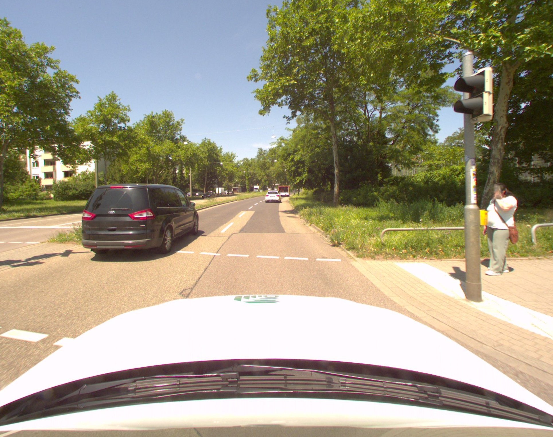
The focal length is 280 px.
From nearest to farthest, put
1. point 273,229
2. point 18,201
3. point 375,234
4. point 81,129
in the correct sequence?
1. point 375,234
2. point 273,229
3. point 81,129
4. point 18,201

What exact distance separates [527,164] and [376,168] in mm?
9558

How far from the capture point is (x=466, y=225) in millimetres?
6299

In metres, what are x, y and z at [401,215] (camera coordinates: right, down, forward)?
(4.32, -0.14, 10.15)

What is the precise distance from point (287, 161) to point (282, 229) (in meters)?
20.7

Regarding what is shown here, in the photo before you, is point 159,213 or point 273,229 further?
point 273,229

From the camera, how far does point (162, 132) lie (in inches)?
1833

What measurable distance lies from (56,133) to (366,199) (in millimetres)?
27890

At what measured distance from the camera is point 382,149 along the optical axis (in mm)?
22775

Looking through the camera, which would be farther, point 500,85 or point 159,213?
point 159,213

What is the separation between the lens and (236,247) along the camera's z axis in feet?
23.2

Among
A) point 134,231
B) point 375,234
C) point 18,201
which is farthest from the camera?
point 18,201

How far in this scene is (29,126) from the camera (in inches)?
824

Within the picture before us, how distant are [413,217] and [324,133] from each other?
52.7ft

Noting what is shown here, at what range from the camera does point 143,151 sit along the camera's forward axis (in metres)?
38.7

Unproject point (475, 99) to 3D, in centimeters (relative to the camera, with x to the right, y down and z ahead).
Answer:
(235, -140, 340)

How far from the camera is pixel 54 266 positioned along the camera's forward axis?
519 centimetres

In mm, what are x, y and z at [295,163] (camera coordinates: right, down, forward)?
(1950, -5932, 30089)

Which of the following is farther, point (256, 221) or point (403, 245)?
point (256, 221)

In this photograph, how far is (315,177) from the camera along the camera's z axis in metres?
30.0

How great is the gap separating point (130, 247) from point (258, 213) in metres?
12.0

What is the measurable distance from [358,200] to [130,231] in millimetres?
17072

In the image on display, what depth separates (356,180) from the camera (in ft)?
74.9
